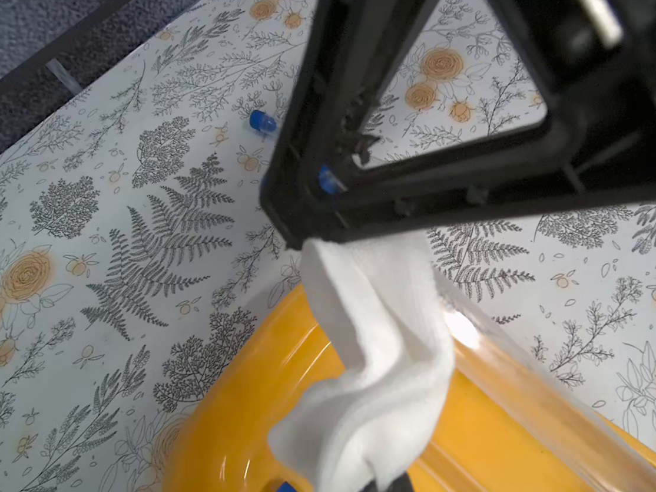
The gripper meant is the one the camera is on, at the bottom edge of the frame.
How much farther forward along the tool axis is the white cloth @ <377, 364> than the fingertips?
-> 1.3cm
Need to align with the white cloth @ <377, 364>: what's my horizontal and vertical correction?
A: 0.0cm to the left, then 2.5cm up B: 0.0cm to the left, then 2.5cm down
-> A
